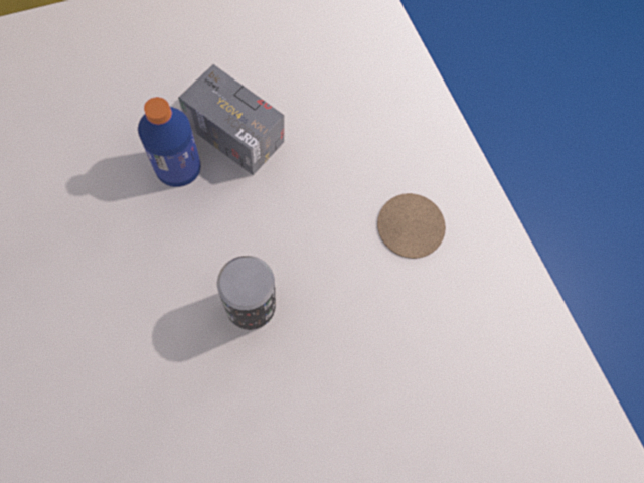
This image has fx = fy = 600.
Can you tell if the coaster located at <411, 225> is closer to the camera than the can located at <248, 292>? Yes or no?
No.
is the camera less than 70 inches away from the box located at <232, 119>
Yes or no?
Yes.
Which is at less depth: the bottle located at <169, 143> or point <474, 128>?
Pretty sure it's the bottle located at <169, 143>.
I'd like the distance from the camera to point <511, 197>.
Its depth is about 63.2 inches.
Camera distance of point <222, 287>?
27.4 inches or so.
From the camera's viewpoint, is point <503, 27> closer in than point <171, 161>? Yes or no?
No.
